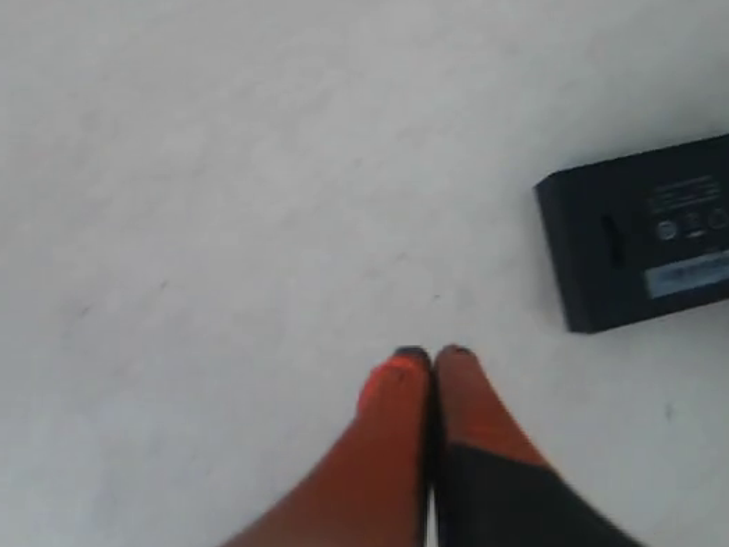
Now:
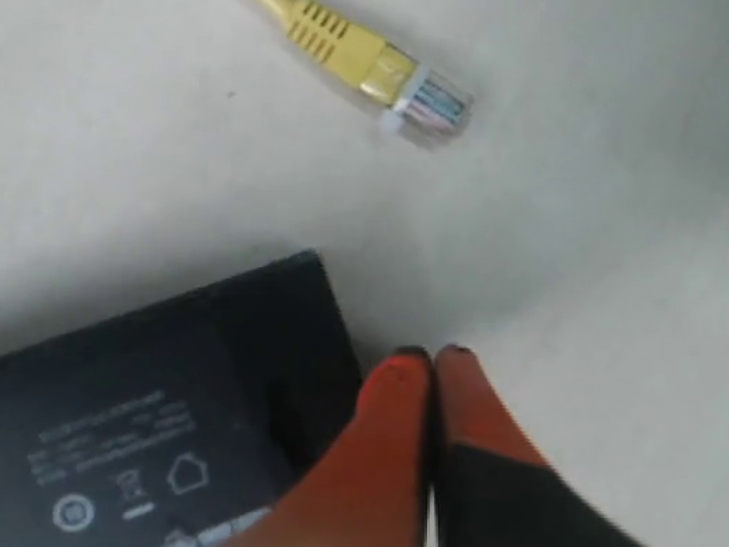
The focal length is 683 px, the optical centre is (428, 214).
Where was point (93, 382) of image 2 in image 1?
[678, 163]
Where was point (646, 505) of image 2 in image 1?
out of view
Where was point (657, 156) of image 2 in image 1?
out of view
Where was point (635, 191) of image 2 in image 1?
out of view
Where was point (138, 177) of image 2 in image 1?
[680, 93]
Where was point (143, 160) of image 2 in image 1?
[685, 86]
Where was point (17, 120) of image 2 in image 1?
[635, 48]
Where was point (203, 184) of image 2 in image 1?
[709, 107]
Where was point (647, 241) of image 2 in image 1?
out of view
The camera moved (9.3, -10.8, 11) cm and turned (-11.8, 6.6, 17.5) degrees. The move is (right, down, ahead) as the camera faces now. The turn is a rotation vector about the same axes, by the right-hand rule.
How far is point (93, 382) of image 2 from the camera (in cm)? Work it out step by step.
In image 1: (678, 163)
Lens distortion: small
Corrected for the turn = (678, 163) rotated by (11.8, -6.6, -17.5) degrees = (554, -40)
Shift in x = 554 - 93 = 461 px
Pixels from centre = 554 - 428 = 126 px
Depth = (focal length * move right - pixels from centre * move ahead) / shift = (683 * 9.3 - 126 * 11) / 461 = (6351.9 - 1386) / 461 = 4965.9 / 461 = 10.8 cm
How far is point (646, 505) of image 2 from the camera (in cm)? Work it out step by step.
In image 1: out of view, so can't triangulate
Estimated depth ~ 15.6 cm
